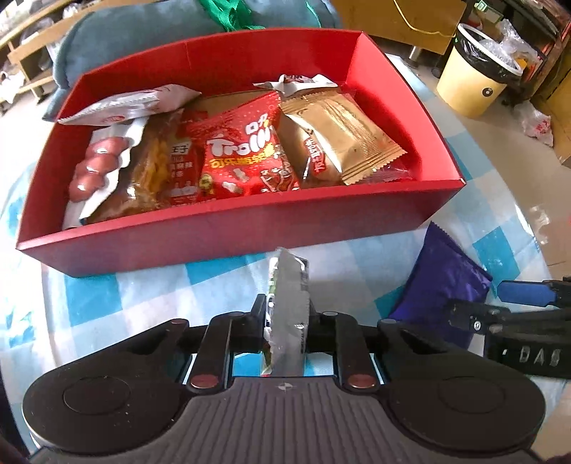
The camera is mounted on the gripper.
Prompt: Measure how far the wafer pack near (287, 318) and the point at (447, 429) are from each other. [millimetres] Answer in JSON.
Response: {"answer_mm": 70}

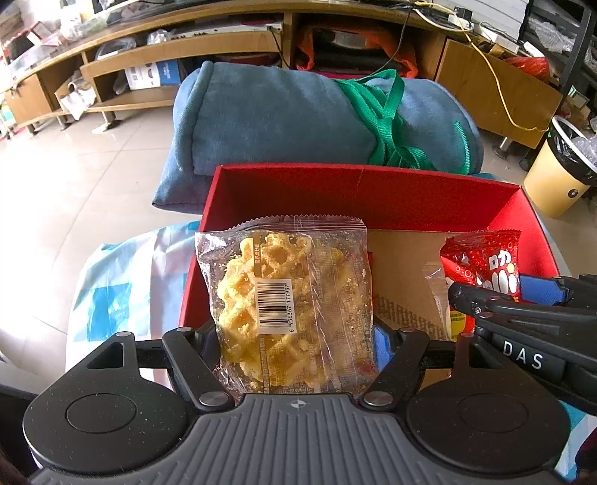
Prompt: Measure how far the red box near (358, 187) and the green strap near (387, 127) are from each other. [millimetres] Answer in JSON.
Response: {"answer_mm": 82}

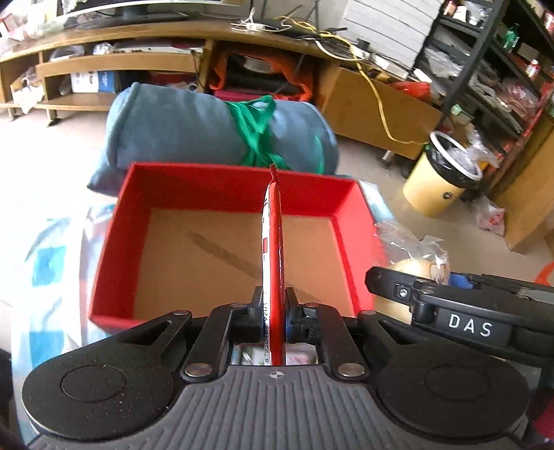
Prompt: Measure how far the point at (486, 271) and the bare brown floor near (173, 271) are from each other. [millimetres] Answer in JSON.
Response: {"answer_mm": 1216}

